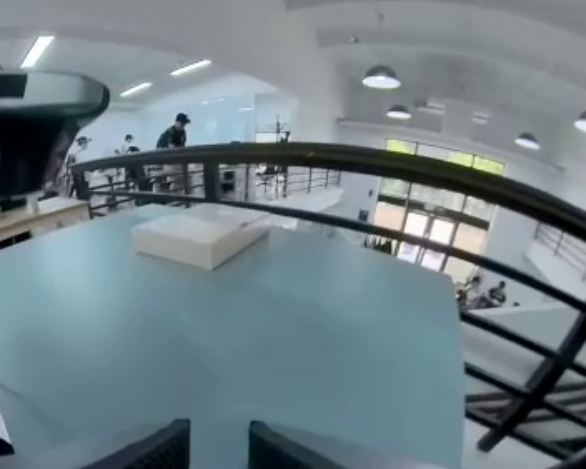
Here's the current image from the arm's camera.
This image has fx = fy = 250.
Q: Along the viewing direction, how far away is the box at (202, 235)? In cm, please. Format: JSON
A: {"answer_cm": 51.7}
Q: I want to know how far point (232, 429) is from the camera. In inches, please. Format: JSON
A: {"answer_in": 7.5}
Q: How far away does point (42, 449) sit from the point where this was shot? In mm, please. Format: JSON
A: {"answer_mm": 99}
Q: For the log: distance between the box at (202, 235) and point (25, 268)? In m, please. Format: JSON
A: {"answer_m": 0.492}
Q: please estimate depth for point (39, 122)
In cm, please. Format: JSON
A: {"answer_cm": 12.9}
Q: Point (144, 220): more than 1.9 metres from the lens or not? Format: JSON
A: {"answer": false}
